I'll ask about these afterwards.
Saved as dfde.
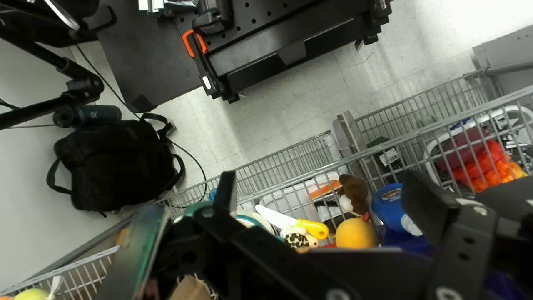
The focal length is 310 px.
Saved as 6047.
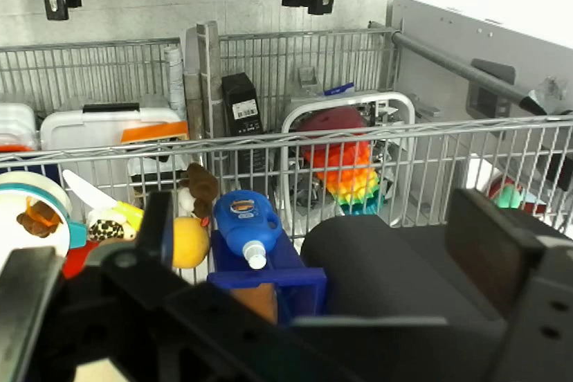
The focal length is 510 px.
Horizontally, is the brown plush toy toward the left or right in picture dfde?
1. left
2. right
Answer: 2.
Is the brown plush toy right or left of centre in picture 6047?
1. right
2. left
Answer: 2.
